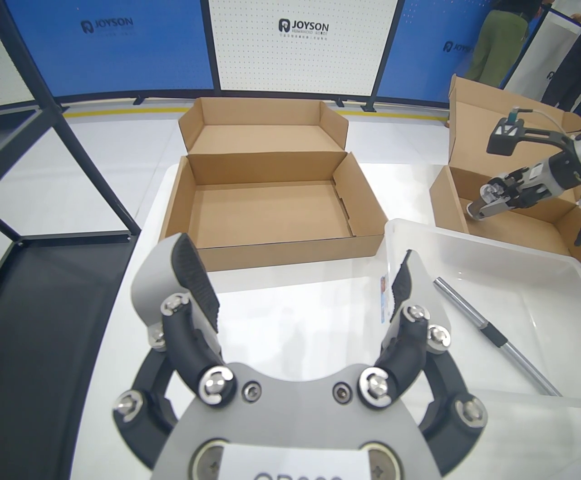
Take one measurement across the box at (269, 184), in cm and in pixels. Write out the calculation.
Physical size ≈ 33.9 cm
Edge pixels: (174, 184), (368, 184)
Apparent size = 368 − 174 = 194 px
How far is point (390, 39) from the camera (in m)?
1.598
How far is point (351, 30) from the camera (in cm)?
155.1
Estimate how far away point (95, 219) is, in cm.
100.8
